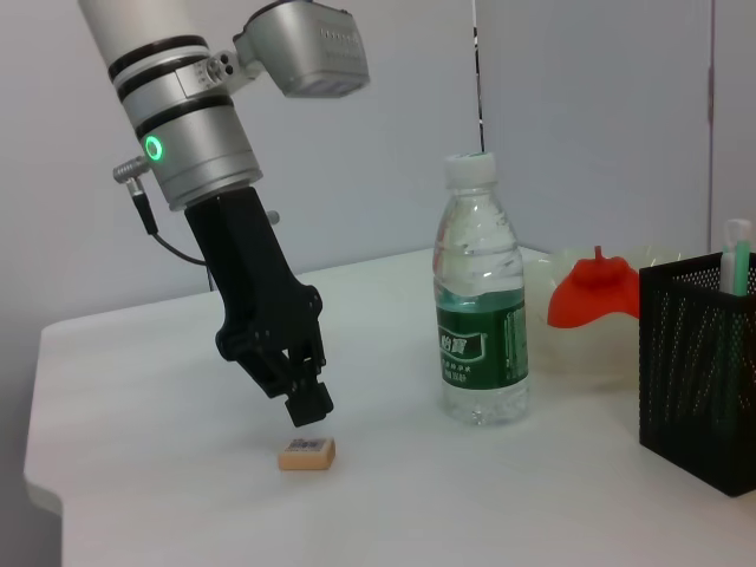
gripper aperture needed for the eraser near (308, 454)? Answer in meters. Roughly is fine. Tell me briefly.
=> The eraser near (308, 454) is roughly 0.02 m across.
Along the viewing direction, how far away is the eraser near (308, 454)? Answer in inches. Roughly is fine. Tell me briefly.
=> The eraser near (308, 454) lies at roughly 17 in from the camera.
